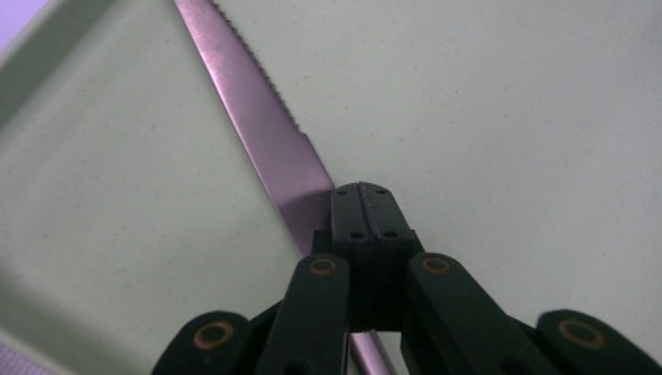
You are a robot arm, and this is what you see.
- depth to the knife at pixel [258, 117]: 11.7 centimeters.
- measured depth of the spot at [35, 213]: 10.7 centimeters.
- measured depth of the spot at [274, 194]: 11.6 centimeters.
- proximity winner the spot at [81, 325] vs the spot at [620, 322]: The spot at [81, 325].
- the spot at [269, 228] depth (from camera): 11.6 centimeters.
